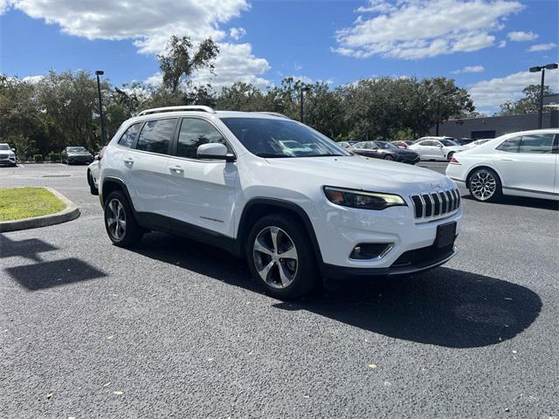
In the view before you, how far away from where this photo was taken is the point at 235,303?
397 centimetres

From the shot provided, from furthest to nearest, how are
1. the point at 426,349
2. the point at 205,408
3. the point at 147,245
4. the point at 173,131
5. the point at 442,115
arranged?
the point at 442,115, the point at 147,245, the point at 173,131, the point at 426,349, the point at 205,408

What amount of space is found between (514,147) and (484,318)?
688 cm

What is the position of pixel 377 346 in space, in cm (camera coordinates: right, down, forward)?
(70, 98, 316)

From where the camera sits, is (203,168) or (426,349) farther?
(203,168)

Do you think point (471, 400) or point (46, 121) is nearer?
point (471, 400)

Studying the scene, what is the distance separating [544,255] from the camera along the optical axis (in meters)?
5.52

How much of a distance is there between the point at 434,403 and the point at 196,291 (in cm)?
246

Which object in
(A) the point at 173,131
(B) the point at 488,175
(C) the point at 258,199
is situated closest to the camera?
(C) the point at 258,199

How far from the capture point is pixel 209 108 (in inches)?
193

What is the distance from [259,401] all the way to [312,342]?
0.80 meters

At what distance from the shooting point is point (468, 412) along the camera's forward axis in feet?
7.95

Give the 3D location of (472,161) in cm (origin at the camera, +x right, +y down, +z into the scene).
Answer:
(432, -106, 990)

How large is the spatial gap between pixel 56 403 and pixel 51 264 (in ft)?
10.0

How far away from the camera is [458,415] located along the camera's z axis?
7.88 ft

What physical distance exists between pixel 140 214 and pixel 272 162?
7.36 feet

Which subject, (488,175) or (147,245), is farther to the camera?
(488,175)

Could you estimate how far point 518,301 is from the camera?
3.99 metres

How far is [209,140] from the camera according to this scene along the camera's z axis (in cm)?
468

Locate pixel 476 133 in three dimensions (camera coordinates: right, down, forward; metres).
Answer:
(23.97, -9.30, 53.91)

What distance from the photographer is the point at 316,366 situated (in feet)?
9.52

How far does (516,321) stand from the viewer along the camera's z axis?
3561 mm

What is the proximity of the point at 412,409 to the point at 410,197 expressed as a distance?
166 cm
